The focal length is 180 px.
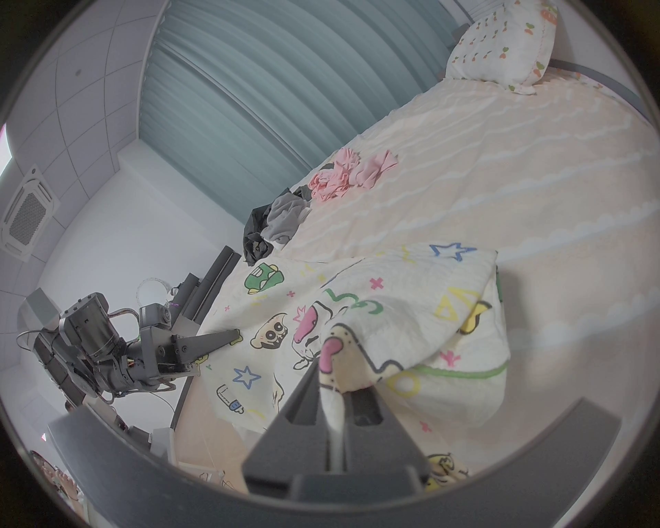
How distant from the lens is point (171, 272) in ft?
6.492

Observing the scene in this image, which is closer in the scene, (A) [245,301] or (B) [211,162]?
(A) [245,301]

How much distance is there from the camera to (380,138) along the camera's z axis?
0.569 metres

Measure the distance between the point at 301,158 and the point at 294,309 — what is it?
1754 mm

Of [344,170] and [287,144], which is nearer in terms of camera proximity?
[344,170]

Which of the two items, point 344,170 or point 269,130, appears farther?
point 269,130

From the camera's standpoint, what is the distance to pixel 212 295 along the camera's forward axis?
216.5cm

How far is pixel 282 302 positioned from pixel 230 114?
6.734 feet

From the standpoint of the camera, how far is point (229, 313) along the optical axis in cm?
17.5

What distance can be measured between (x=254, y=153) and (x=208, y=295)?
1.891 m

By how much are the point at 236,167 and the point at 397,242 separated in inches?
89.05

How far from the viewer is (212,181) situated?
2.048m

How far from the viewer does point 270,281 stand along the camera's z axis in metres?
0.191

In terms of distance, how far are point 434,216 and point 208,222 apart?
2918mm

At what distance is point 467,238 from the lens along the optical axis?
152mm

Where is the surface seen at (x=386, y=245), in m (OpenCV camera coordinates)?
(0.077, -0.025, 0.234)

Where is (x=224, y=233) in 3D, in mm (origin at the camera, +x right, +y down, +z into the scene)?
(-1607, -468, 2454)

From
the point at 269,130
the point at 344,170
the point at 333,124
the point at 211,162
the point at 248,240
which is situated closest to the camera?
the point at 344,170

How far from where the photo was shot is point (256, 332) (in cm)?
17.5

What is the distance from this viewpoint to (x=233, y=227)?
2542 millimetres

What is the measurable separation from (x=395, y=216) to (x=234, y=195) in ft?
8.386

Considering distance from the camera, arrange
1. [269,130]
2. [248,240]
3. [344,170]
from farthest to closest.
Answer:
[269,130] → [248,240] → [344,170]

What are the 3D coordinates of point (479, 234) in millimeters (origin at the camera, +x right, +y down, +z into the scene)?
(149, -30, 144)
